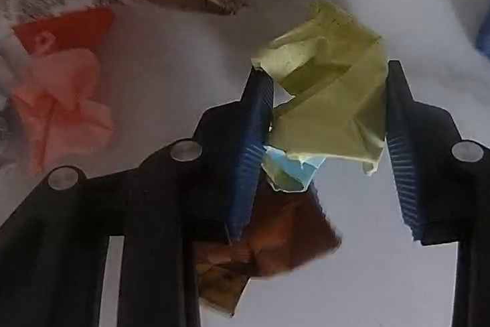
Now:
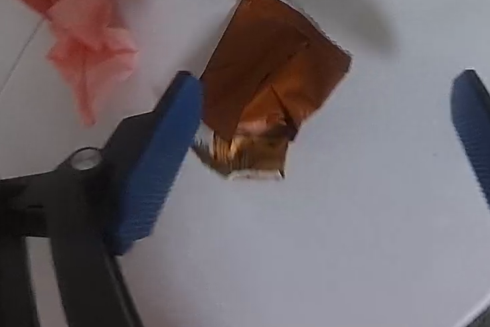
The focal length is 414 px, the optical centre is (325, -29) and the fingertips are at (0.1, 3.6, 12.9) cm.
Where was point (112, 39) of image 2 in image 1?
[89, 109]
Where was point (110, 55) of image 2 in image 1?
[81, 121]
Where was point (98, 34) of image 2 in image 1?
[75, 95]
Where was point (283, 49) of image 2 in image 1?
[272, 204]
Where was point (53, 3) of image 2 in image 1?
[35, 47]
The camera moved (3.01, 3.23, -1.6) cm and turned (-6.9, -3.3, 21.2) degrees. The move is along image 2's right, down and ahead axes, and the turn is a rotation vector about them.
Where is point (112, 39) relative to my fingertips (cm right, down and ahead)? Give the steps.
Same point in image 1: (89, 109)
Lens distortion: too large to triangulate
Depth by eye ~ 15.1 cm
Right of the camera ~ -8.6 cm
Down from the camera ~ 2.8 cm
From the fingertips = (right, down, depth) - fingertips = (-8.6, 2.8, 15.1) - (0.1, 3.6, 12.9) = (-8.7, -0.8, 2.2) cm
Is that point where the fingertips would close? no
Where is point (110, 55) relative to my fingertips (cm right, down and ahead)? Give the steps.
Same point in image 1: (81, 121)
Lens distortion: too large to triangulate
Depth by eye ~ 15.1 cm
Right of the camera ~ -8.8 cm
Down from the camera ~ 3.5 cm
From the fingertips = (right, down, depth) - fingertips = (-8.8, 3.5, 15.1) - (0.1, 3.6, 12.9) = (-8.9, -0.1, 2.2) cm
Is that point where the fingertips would close? no
